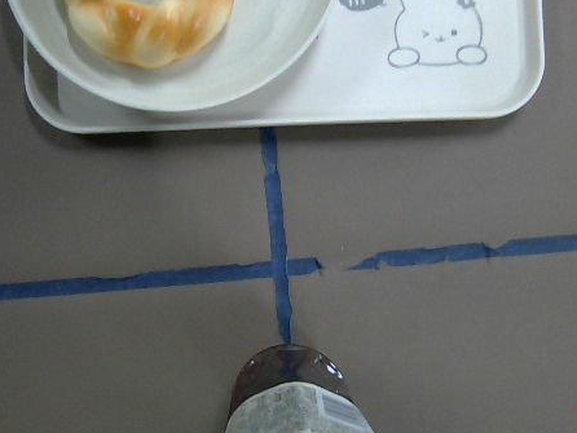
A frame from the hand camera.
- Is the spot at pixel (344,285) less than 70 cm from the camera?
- Yes
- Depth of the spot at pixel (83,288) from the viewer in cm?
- Somewhere near 35.8 cm.
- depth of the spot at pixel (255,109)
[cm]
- Roughly 36.8 cm from the viewpoint.
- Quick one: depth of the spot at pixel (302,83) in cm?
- Depth: 37.2 cm.
